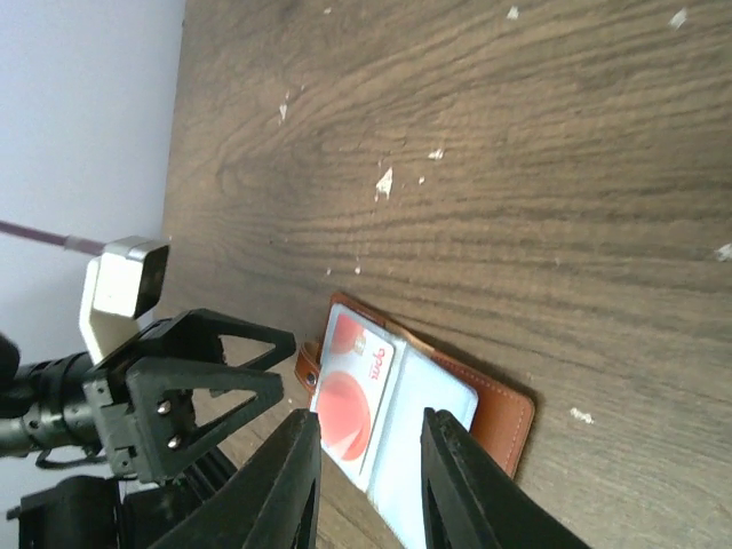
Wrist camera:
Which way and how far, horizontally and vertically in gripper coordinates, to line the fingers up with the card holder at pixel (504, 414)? right: 6.0 centimeters, then down: 6.9 centimeters
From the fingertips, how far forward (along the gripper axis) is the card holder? about 8.2 centimeters
